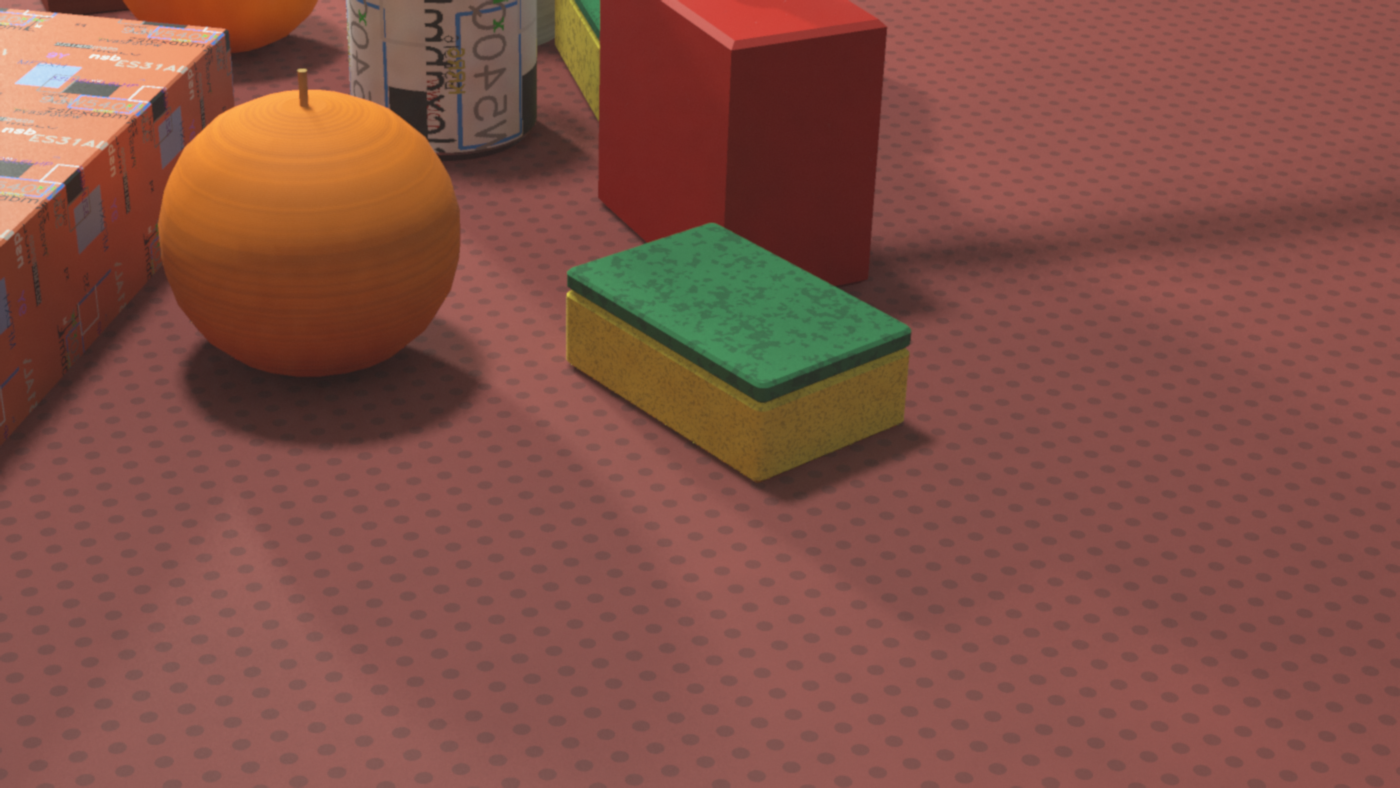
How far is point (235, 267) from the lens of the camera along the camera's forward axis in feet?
1.947

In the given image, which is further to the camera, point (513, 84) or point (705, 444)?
point (513, 84)

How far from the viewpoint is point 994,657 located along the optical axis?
530 millimetres

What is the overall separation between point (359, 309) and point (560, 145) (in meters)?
0.206

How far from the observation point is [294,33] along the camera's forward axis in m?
0.882

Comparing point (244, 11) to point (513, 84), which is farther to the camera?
point (244, 11)

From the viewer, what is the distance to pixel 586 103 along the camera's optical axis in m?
0.827

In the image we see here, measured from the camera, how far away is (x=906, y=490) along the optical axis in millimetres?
595

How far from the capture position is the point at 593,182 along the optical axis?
765 millimetres

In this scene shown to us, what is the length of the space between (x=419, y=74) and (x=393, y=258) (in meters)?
0.172

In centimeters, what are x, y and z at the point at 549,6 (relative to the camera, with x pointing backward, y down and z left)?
(-87.7, -15.3, 5.9)

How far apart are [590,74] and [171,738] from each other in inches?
15.04

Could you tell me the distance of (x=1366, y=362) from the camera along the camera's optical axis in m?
0.667

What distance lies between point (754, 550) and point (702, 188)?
149 mm

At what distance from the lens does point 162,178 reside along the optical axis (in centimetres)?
68.9

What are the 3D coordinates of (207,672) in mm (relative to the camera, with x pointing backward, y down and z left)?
(-515, 64, 114)

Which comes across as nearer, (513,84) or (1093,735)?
(1093,735)
